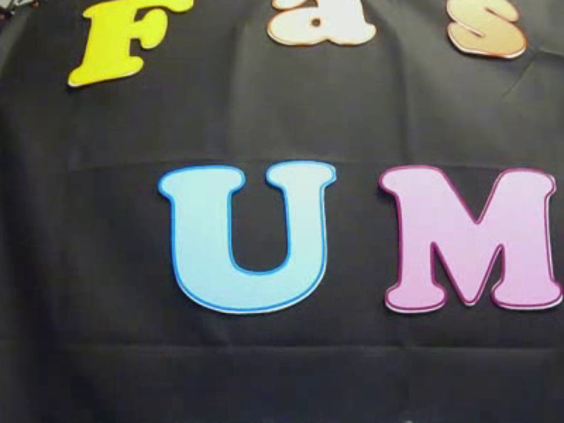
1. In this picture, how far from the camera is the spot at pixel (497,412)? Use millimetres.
Roughly 757 millimetres.
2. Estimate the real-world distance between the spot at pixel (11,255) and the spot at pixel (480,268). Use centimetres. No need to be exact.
Roughly 91 centimetres.
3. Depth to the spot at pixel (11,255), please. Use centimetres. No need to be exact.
Roughly 80 centimetres.
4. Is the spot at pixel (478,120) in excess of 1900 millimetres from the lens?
No.
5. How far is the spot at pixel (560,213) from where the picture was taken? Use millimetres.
Roughly 848 millimetres.
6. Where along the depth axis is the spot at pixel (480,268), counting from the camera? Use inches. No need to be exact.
Roughly 33 inches.
